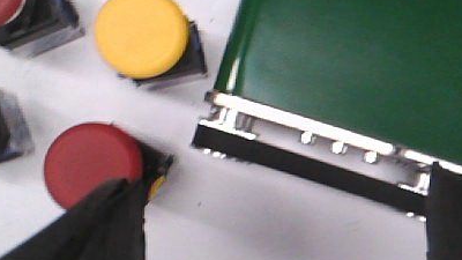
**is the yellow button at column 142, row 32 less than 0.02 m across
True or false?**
false

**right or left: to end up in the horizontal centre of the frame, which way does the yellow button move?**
right

